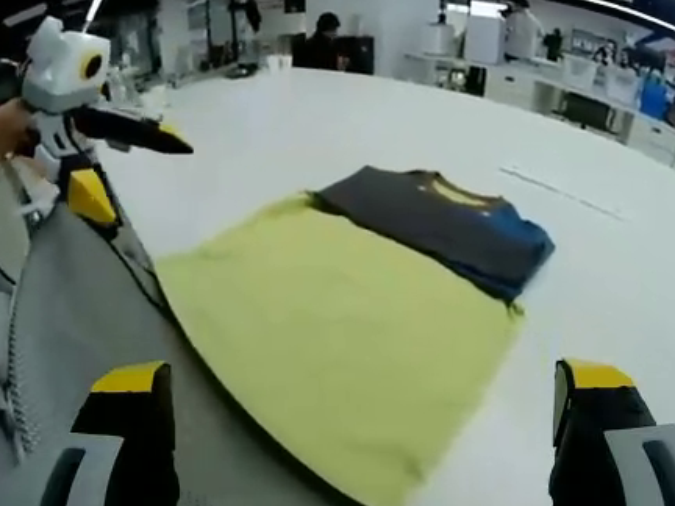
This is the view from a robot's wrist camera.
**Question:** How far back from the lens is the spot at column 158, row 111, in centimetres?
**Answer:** 100.1 centimetres.

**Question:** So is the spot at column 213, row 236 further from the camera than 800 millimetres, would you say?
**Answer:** No.

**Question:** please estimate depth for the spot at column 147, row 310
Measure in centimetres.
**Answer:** 32.8 centimetres.

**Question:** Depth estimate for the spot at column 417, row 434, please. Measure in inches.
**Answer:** 8.6 inches.

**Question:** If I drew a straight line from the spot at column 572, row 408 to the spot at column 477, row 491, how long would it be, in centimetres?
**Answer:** 16.8 centimetres.

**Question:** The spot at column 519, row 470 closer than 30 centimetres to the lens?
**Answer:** Yes.

